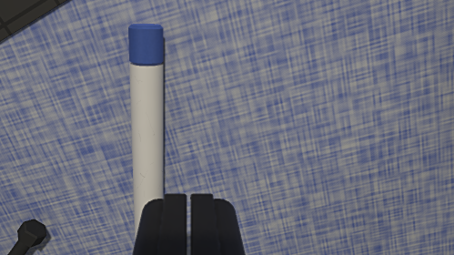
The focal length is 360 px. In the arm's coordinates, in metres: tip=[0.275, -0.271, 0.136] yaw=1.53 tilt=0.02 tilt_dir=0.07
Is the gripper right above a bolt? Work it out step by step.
Bolt: pixel (26, 239)
Where the gripper would land: (188, 152)
Error right in the picture ≈ -0.066 m
Error up in the picture ≈ -0.034 m
Picture right, in the arm's axes = (cos(yaw), sin(yaw)) = (cos(1.53), sin(1.53)) = (0.041, 0.999)
Picture up, in the arm's axes = (-sin(yaw), cos(yaw)) = (-0.999, 0.041)
Move = error right × picture right + error up × picture up = -0.066 × (0.041, 0.999) + (-0.034) × (-0.999, 0.041) = (0.031, -0.067) m
Target = tip + move = (0.275, -0.271) + (0.031, -0.067) = (0.306, -0.338) m
Distance to move = √(0.031² + (-0.067)²) = 0.074 m
Lined up (within 0.02 m)? 0.074 ≥ 0.02, so no
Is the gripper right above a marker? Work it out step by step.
Marker: pixel (146, 113)
Where the gripper would land: (188, 152)
Error right in the picture ≈ -0.014 m
Error up in the picture ≈ 0.019 m
Picture right, in the arm's axes = (cos(yaw), sin(yaw)) = (cos(1.53), sin(1.53)) = (0.041, 0.999)
Picture up, in the arm's axes = (-sin(yaw), cos(yaw)) = (-0.999, 0.041)
Move = error right × picture right + error up × picture up = -0.014 × (0.041, 0.999) + 0.019 × (-0.999, 0.041) = (-0.020, -0.013) m
Target = tip + move = (0.275, -0.271) + (-0.020, -0.013) = (0.255, -0.284) m
Distance to move = √((-0.020)² + (-0.013)²) = 0.024 m
Lined up (within 0.02 m)? 0.024 ≥ 0.02, so no
